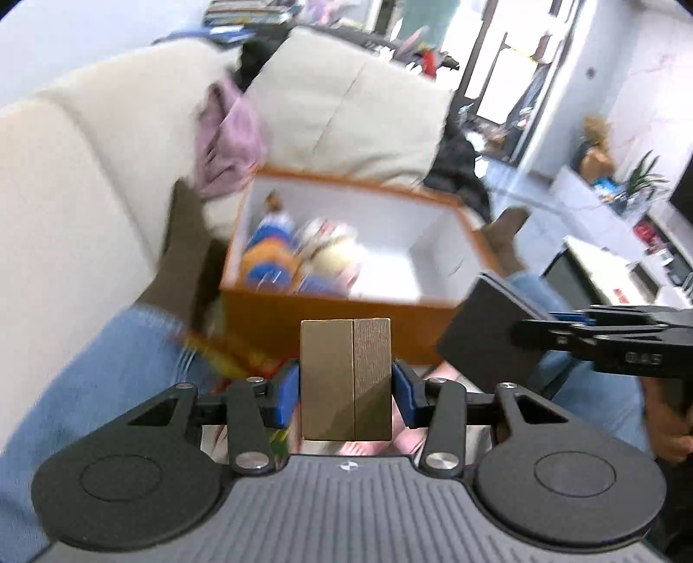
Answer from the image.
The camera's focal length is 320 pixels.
Operator: Along the viewing direction, how far away is the gold box seen at 347,379?
Robot: Approximately 128 mm.
Operator: Along the viewing direction, how far away is pixel 145,269?
Robot: Approximately 373 mm.
Operator: Along the viewing direction, how far away is pixel 198,121?
Robot: Approximately 501 mm.
Operator: Along the viewing direction, how far away is pixel 298,61?
Robot: Approximately 565 mm.
Operator: Along the viewing direction, how far away is pixel 487,110?
Robot: Approximately 3108 mm.
